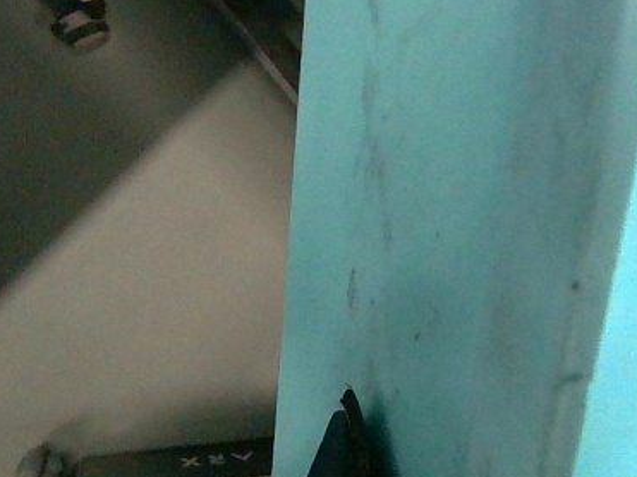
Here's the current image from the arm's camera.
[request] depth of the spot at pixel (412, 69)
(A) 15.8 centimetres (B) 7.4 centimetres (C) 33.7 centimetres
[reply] (B) 7.4 centimetres
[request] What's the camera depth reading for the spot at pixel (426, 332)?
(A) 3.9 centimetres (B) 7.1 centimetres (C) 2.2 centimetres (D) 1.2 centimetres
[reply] (B) 7.1 centimetres
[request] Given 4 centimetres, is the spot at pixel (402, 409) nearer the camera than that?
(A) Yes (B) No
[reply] (B) No
